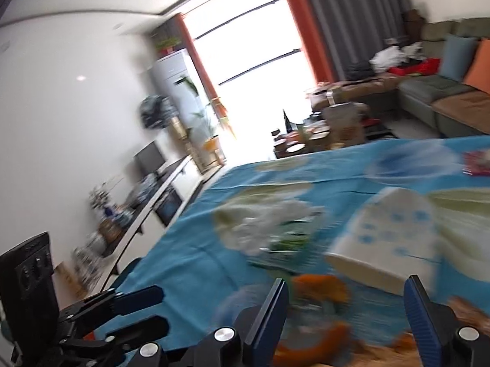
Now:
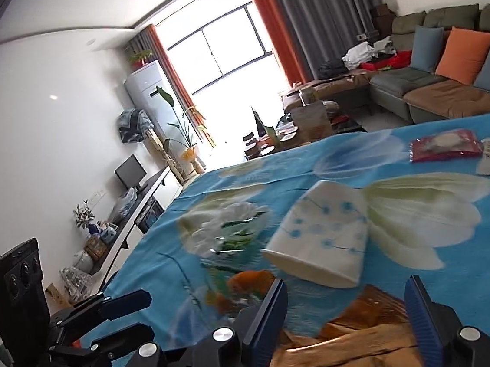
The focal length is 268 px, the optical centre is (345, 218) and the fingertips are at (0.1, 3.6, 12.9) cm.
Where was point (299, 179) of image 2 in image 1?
[351, 182]
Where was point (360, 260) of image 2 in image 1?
[435, 271]
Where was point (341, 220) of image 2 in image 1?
[413, 228]
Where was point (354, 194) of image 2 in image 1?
[426, 204]
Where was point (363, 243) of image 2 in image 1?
[438, 254]
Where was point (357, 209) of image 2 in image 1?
[431, 219]
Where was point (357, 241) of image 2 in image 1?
[431, 251]
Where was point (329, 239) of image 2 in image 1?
[402, 247]
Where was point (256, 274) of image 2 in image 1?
[322, 278]
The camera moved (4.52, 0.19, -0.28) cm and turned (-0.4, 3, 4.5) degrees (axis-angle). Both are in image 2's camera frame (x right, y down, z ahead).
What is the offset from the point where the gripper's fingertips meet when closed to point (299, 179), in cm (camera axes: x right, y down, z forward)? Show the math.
Same point in image 1: (351, 182)
Lens distortion: small
With the camera's turn undone = (351, 182) rotated by (0.4, -3, -4.5) degrees = (334, 180)
Parallax in x = 334 − 299 = 35 px
Pixels from centre = 334 − 345 = -11 px
Depth = (focal length × move right − pixels from centre × move ahead) / parallax = (268 × 4.52 − (-11) × (-0.28)) / 35 = (1211.36 − 3.08) / 35 = 1208.28 / 35 = 34.5 cm
Right of the camera ≈ -6.1 cm
Down from the camera ≈ -5.1 cm
Offset = (right, down, depth) − fingertips = (-6.1, -5.1, 34.5) − (0.1, 3.6, 12.9) = (-6.2, -8.7, 21.6) cm
If I closed now, would that point be between the fingertips? no
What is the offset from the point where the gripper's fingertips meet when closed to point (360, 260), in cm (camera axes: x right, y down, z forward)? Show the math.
Same point in image 1: (435, 271)
Lens distortion: too large to triangulate
Estimated depth ≈ 18.6 cm
Right of the camera = (x − centre x) × depth / focal length = (360 − 345) × 18.6 / 268 = 1.0 cm
Down from the camera = (y − centre y) × depth / focal length = (260 − 218) × 18.6 / 268 = 2.9 cm
Offset = (right, down, depth) − fingertips = (1.0, 2.9, 18.6) − (0.1, 3.6, 12.9) = (0.9, -0.7, 5.7) cm
If I closed now, would that point be between the fingertips? no
